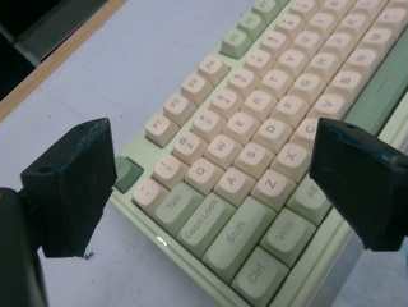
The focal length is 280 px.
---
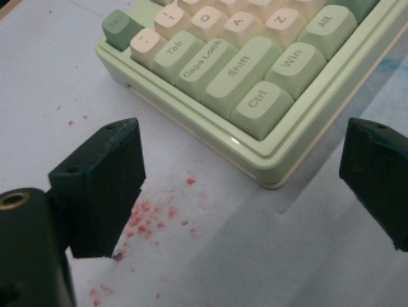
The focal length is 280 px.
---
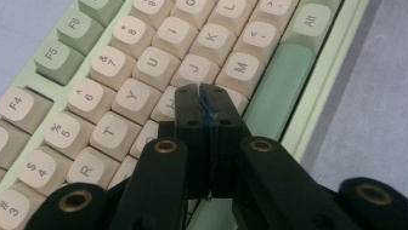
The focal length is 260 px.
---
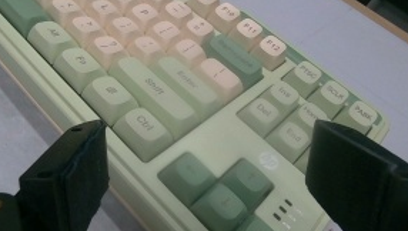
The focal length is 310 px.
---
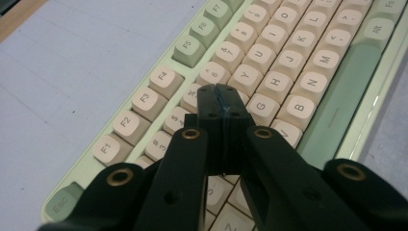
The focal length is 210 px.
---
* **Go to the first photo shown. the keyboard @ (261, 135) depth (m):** 0.16
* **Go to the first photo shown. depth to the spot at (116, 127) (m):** 0.25
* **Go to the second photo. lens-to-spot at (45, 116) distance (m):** 0.22
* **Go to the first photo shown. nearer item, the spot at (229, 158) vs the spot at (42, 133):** spot at (229, 158)
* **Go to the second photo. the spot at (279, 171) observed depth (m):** 0.11
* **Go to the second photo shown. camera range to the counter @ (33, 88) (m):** 0.24
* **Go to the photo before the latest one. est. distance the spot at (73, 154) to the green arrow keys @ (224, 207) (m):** 0.07
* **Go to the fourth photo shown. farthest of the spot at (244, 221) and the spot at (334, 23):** spot at (334, 23)
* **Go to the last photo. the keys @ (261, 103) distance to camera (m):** 0.12
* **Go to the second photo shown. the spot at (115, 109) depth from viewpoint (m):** 0.19
